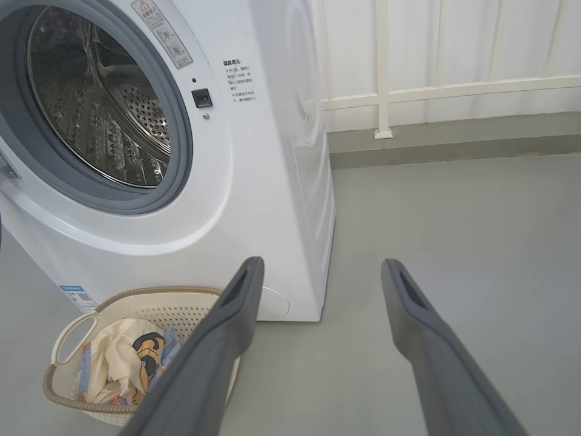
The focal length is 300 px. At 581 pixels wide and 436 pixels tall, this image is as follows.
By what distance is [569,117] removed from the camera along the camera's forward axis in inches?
39.85

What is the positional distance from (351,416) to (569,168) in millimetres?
991

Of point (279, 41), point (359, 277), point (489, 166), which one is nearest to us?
point (279, 41)

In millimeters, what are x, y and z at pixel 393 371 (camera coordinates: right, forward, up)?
(171, 493, -256)

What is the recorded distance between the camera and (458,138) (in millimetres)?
1041

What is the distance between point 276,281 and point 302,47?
404 mm

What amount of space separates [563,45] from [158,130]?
125.0 cm

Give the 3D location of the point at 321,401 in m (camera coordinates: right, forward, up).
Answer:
(0.048, 0.480, -0.294)

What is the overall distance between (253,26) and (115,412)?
50.2 centimetres

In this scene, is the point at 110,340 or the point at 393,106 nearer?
the point at 110,340

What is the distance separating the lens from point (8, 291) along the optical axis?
3.005 ft

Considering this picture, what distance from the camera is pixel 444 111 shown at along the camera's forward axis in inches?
46.24

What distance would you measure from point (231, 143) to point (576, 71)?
1.24m

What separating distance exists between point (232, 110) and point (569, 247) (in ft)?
2.49

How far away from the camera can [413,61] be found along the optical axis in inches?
40.55

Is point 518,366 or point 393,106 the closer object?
point 518,366

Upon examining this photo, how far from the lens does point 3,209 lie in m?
0.56

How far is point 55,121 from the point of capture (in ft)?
1.74

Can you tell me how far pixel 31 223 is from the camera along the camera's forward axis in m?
0.56

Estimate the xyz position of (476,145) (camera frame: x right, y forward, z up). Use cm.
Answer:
(64.9, 100.9, 25.5)

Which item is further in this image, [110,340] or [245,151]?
[110,340]

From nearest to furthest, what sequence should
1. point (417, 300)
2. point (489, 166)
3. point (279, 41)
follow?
point (417, 300)
point (279, 41)
point (489, 166)

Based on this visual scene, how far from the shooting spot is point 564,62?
91.5 centimetres
